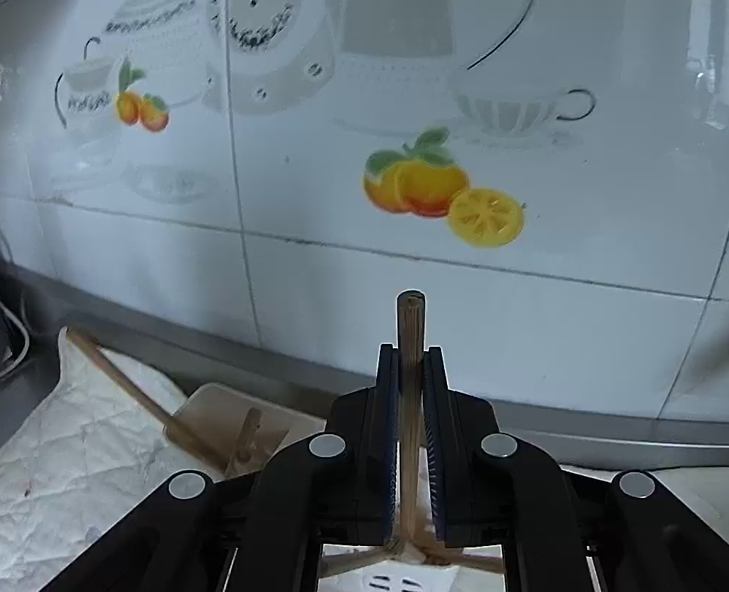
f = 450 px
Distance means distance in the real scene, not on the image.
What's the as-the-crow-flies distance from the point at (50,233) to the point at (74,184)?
It's about 4.4 inches.
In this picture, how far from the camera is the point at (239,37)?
Looks like 9.8 inches.
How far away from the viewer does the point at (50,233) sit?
About 17.4 inches from the camera.
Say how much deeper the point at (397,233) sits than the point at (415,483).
5.9 inches behind.
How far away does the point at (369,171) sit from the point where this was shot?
It's 10.5 inches away.
